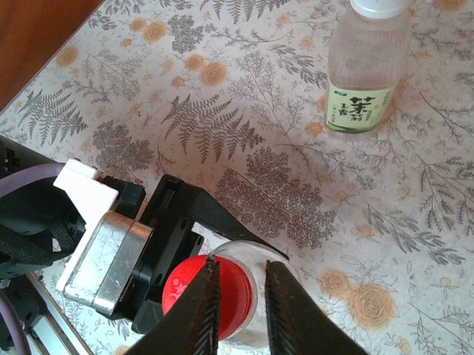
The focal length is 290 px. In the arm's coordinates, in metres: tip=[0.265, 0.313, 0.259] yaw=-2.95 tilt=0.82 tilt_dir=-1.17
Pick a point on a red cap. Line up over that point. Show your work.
Red cap: at (176, 283)
Going straight down, the gripper lands at: (249, 276)
Error right in the image: about -0.027 m
Error up in the image: about -0.002 m
Image right, in the arm's axes = (cos(yaw), sin(yaw)) = (cos(-2.95), sin(-2.95)) = (-0.982, -0.190)
Image up, in the arm's axes = (-sin(yaw), cos(yaw)) = (0.190, -0.982)
Move = error right * image right + error up * image up = -0.027 * (-0.982, -0.190) + (-0.002) * (0.190, -0.982) = (0.026, 0.007) m
Target = tip + move = (0.265, 0.313) + (0.026, 0.007) = (0.291, 0.320) m
Length of the move = sqrt(0.026^2 + 0.007^2) = 0.027 m
Lined up already (within 0.02 m)? 0.027 >= 0.02, so no
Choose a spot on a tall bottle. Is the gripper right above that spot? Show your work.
Tall bottle: at (366, 74)
Going straight down, the gripper lands at: (249, 276)
Error right in the image: about 0.079 m
Error up in the image: about 0.152 m
Image right, in the arm's axes = (cos(yaw), sin(yaw)) = (cos(-2.95), sin(-2.95)) = (-0.982, -0.190)
Image up, in the arm's axes = (-sin(yaw), cos(yaw)) = (0.190, -0.982)
Move = error right * image right + error up * image up = 0.079 * (-0.982, -0.190) + 0.152 * (0.190, -0.982) = (-0.049, -0.164) m
Target = tip + move = (0.265, 0.313) + (-0.049, -0.164) = (0.216, 0.149) m
Length of the move = sqrt((-0.049)^2 + (-0.164)^2) = 0.171 m
Lined up (within 0.02 m)? 0.171 >= 0.02, so no
